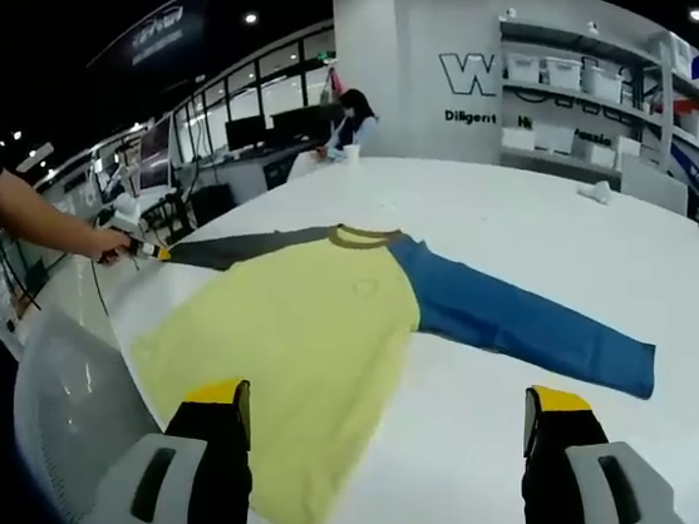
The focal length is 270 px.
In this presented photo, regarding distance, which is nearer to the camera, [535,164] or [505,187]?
[505,187]

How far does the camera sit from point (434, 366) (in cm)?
23.2

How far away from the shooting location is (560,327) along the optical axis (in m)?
0.23

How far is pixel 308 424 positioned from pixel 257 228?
1.593 feet

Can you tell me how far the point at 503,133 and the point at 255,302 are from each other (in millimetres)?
2086

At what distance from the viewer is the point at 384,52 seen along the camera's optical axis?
199.9cm

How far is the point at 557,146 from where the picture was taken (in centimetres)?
154.6

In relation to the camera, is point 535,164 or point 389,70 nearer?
point 535,164

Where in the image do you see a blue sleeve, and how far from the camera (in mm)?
[518, 322], 248 mm

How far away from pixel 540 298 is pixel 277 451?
339mm

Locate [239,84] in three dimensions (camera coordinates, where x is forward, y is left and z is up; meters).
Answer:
(3.855, 2.187, 3.292)

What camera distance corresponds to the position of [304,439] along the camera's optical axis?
186 millimetres

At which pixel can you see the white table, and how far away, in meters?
[531, 216], 0.484 meters

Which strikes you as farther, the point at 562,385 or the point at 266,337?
the point at 266,337

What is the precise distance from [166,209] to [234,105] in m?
2.35

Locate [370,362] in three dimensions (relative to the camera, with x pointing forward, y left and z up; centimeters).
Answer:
(24.7, -1.9, -9.9)

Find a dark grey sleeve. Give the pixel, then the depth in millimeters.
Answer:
(236, 248), 522 millimeters

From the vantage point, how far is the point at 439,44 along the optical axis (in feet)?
6.10

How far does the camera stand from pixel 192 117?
4.78m

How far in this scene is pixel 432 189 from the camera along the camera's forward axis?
683mm
